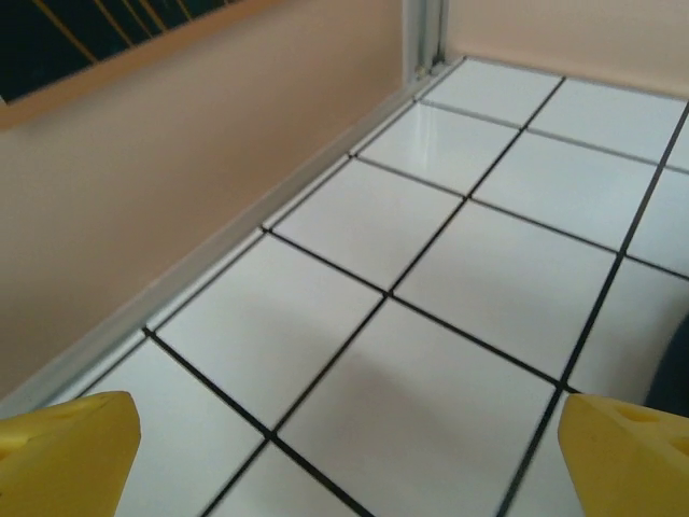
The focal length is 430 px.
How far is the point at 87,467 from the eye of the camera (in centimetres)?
7.7

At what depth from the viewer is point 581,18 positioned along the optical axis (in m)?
0.39

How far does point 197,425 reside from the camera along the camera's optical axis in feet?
0.68

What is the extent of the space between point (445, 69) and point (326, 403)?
38.8 cm

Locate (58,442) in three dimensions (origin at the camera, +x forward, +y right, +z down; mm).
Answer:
(70, -47, 30)

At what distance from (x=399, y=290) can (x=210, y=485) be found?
0.456ft

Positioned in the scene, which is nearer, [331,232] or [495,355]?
[495,355]

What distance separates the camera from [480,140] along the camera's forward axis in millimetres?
340

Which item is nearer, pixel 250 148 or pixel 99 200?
pixel 99 200

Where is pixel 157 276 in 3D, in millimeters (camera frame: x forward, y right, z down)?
(315, -137, 11)

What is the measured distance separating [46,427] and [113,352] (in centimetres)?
18.8

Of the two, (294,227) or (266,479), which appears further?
(294,227)

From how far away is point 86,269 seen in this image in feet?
0.87

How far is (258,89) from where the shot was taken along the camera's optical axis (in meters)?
0.32

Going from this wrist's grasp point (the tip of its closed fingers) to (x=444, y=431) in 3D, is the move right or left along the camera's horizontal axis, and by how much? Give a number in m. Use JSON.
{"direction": "right", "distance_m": 0.045}

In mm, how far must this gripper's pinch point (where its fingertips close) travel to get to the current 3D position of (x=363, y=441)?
113

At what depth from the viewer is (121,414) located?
8.8cm

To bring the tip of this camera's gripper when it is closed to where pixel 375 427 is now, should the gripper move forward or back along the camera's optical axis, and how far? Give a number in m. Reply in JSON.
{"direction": "forward", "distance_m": 0.105}

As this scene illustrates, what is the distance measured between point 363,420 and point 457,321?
0.07 m

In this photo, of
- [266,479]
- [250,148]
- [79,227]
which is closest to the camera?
[266,479]

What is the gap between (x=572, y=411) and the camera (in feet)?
0.30

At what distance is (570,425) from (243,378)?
0.17m

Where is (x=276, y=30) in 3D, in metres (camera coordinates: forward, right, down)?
(0.318, -0.050, -0.173)

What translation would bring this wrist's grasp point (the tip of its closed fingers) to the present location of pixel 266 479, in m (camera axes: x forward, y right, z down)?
(0.095, -0.035, 0.063)

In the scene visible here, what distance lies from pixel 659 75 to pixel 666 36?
31 mm

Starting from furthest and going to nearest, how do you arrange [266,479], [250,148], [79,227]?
[250,148] → [79,227] → [266,479]

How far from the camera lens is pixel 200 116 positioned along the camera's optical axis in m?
0.29
